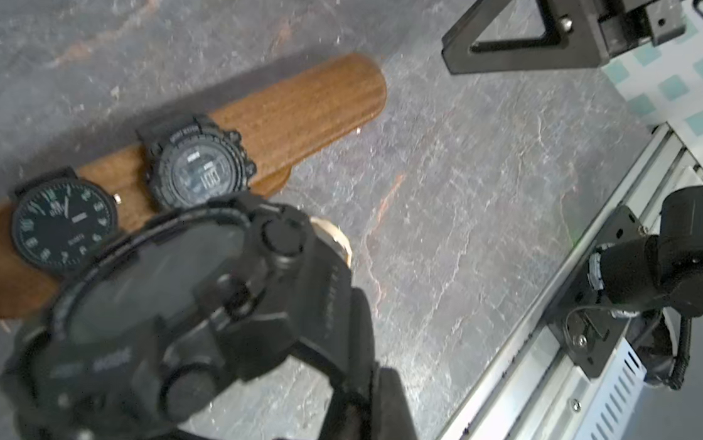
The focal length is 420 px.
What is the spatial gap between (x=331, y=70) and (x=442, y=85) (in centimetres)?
20.0

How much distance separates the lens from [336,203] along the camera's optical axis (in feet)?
1.154

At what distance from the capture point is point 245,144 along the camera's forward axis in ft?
0.800

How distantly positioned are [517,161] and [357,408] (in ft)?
1.367

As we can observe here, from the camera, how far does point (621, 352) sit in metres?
0.427

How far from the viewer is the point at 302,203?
340 millimetres

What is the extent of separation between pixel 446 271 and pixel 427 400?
0.097 m

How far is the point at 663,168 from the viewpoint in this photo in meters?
0.558

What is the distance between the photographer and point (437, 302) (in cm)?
36.4

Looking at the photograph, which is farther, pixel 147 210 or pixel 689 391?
pixel 689 391

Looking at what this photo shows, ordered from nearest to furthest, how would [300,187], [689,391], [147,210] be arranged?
[147,210] → [300,187] → [689,391]

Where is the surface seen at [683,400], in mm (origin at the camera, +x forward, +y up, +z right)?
(440, -167, 335)

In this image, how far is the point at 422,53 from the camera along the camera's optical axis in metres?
0.443

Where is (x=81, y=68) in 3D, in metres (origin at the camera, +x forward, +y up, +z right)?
(0.301, 0.104, -0.196)

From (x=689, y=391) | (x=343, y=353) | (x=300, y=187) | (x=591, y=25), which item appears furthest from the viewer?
(x=689, y=391)

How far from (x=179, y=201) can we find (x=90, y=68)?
0.170 meters

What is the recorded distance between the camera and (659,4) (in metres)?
0.172

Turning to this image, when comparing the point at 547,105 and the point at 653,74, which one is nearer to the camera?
the point at 547,105

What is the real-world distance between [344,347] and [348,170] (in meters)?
0.283

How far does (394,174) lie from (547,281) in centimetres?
18.5

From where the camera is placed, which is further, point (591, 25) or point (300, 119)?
point (300, 119)

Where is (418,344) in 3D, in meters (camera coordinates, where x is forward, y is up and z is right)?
(0.347, -0.089, 0.054)

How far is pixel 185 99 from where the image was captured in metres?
0.326
